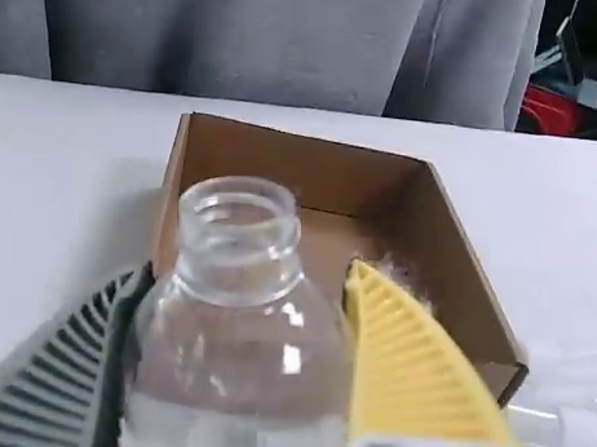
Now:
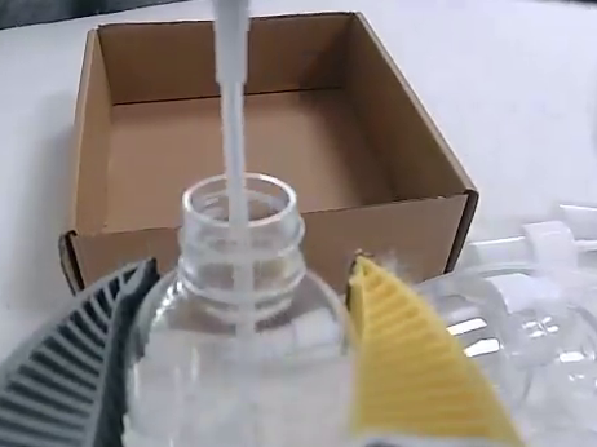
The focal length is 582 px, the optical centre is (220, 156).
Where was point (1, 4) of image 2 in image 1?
[92, 61]
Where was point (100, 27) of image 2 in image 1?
[194, 113]
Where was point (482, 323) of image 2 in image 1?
out of view
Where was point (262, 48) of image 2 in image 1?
[335, 170]
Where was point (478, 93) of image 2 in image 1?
[527, 266]
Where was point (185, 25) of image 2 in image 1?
[268, 131]
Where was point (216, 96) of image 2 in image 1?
hidden
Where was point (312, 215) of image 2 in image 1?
hidden
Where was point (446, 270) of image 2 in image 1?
hidden
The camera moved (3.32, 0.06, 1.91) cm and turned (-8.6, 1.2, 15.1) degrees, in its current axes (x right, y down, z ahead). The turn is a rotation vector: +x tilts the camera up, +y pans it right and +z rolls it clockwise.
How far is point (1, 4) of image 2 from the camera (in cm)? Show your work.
In image 1: (92, 61)
Lens distortion: small
Corrected for the turn = (92, 61) rotated by (8.6, -1.2, -15.1) degrees = (42, 9)
Parallax in x = 42 - 1 = 41 px
Pixels from centre = 42 - 220 = -178 px
Depth = (focal length * move right - pixels from centre * move ahead) / parallax = (582 * 3.32 - (-178) * 1.91) / 41 = (1932.24 - (-339.98)) / 41 = 2272.22 / 41 = 55.4 cm
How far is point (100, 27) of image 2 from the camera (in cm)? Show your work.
In image 1: (194, 113)
Lens distortion: small
Corrected for the turn = (194, 113) rotated by (8.6, -1.2, -15.1) degrees = (159, 35)
Parallax in x = 159 - 100 = 59 px
Pixels from centre = 159 - 220 = -61 px
Depth = (focal length * move right - pixels from centre * move ahead) / parallax = (582 * 3.32 - (-61) * 1.91) / 59 = (1932.24 - (-116.51)) / 59 = 2048.75 / 59 = 34.7 cm
